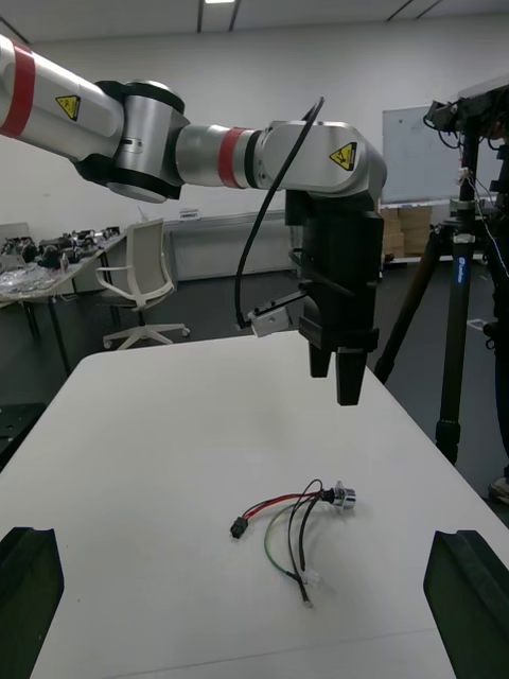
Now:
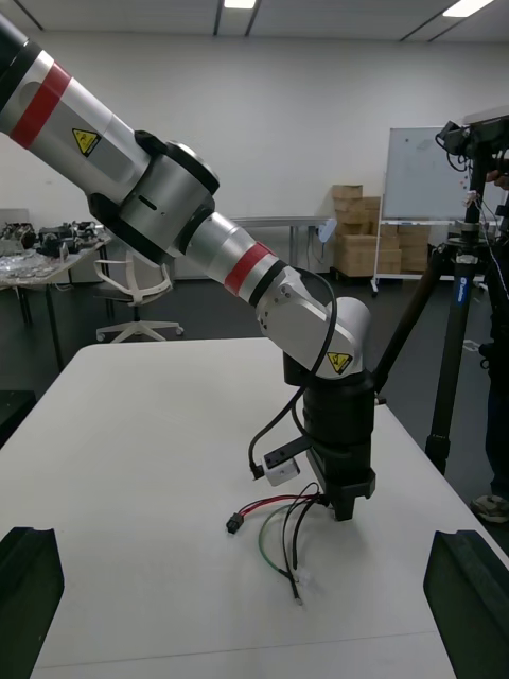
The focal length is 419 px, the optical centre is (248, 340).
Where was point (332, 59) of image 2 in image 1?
[319, 46]
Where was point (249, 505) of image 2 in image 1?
[253, 508]
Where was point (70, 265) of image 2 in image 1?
[72, 275]
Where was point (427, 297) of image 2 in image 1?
[428, 280]
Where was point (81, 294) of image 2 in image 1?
[86, 303]
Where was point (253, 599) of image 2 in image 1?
[260, 605]
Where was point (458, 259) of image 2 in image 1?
[455, 239]
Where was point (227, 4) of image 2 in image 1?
[208, 0]
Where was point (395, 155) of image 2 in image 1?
[389, 138]
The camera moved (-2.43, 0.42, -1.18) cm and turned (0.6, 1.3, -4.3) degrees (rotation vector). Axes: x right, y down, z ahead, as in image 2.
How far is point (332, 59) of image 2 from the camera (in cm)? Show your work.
Same point in image 1: (319, 46)
Lens distortion: small
Corrected for the turn = (319, 46) rotated by (-0.6, -1.3, 4.3) degrees = (330, 59)
Disparity in x = 330 − 332 = -2 px, too small to triangulate
Depth by eye ≈ 466.3 cm
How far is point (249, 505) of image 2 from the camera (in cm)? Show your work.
Same point in image 1: (253, 508)
Lens distortion: small
Corrected for the turn = (253, 508) rotated by (-0.6, -1.3, 4.3) degrees = (231, 513)
Disparity in x = 231 − 249 = -18 px
Pixels from centre = 231 − 248 = -17 px
Depth = (focal length × move right − pixels from centre × move ahead) / disparity = (419 × (-2.43) − (-17) × (-1.18)) / (-18) = (-1018.17 − 20.06) / (-18) = -1038.23 / (-18) = 57.7 cm
